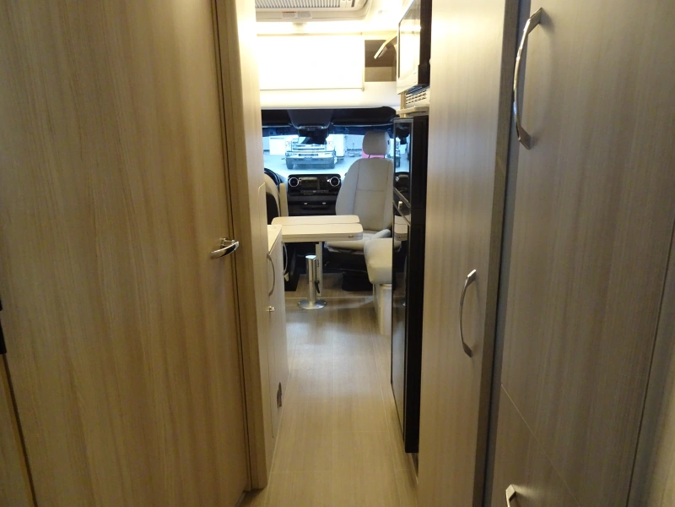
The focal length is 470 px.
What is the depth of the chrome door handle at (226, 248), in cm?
146.5
